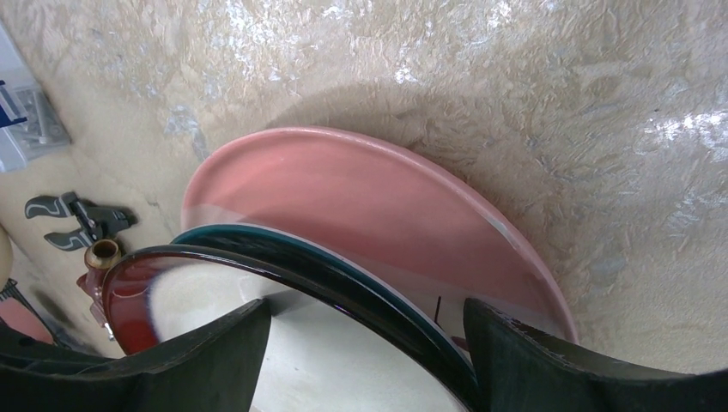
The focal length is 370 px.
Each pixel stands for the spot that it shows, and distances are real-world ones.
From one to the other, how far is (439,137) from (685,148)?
79 millimetres

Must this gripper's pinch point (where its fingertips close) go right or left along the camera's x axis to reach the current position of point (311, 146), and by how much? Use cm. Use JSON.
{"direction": "left", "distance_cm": 2.2}

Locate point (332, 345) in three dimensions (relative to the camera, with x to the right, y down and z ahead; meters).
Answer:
(-0.016, 0.059, 0.162)

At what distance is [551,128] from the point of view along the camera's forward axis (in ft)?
0.424

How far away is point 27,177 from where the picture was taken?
34.2 cm

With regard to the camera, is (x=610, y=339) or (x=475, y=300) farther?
(x=610, y=339)

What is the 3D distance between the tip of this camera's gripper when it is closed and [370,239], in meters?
0.027

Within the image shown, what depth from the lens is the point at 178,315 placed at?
197 millimetres

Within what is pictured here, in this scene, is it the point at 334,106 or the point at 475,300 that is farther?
the point at 334,106

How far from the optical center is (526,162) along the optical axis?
139 mm

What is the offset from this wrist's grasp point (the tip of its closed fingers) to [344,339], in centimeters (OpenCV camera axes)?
(-0.9, 1.8, 1.1)

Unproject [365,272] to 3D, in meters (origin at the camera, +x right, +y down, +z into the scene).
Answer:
(-0.002, 0.022, 0.132)

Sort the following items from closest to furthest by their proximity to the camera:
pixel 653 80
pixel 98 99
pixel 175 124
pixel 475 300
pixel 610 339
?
pixel 653 80, pixel 475 300, pixel 610 339, pixel 175 124, pixel 98 99

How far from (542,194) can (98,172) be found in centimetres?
30.7

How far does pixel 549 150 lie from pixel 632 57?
0.119 feet

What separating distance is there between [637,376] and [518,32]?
0.103 meters

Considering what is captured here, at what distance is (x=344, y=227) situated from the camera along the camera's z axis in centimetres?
16.0

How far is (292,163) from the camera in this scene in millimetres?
160

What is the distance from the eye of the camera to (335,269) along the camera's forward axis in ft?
0.435

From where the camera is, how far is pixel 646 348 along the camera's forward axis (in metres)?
0.155

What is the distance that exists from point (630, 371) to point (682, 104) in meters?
0.087

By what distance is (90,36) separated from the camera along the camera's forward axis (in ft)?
0.683

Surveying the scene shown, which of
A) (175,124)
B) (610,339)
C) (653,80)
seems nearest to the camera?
(653,80)

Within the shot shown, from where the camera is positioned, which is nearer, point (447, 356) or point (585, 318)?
point (447, 356)

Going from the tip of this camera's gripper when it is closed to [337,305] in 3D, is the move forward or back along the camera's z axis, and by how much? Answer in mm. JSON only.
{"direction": "back", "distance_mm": 22}

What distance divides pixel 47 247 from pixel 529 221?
50.3 cm

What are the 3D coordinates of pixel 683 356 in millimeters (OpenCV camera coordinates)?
(127, 59, 150)
